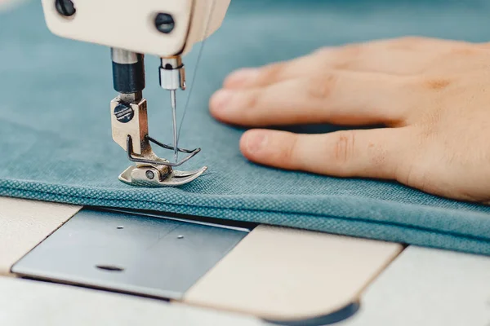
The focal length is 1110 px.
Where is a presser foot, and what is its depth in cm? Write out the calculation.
Position in the image: (158, 176)
Opposite edges: (119, 176), (207, 169)
Size in the image = sqrt((207 - 119)^2 + (176 - 169)^2) = 88 px
True size: about 3.0 cm
Distance = focal length * true size / size in the image = 1110 * 3.0 / 88 = 37.8 cm
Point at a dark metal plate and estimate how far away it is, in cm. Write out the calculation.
Position in the image: (131, 253)
Opposite edges: (11, 269), (247, 233)
Size in the image = sqrt((247 - 11)^2 + (269 - 233)^2) = 239 px
True size: about 7.5 cm
Distance = focal length * true size / size in the image = 1110 * 7.5 / 239 = 34.8 cm
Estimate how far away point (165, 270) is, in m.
0.34
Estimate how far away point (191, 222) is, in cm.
37.0
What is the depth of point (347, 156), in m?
0.39
